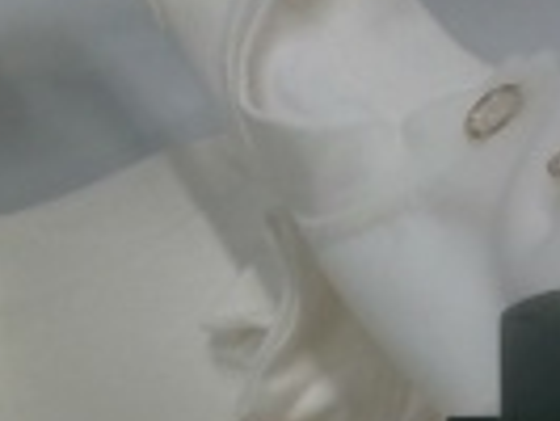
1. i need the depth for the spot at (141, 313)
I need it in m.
0.299 meters
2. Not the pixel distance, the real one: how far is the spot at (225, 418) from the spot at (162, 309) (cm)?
5.4 centimeters
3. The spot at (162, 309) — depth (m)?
0.296 meters
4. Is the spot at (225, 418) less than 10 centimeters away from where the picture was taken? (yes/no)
No
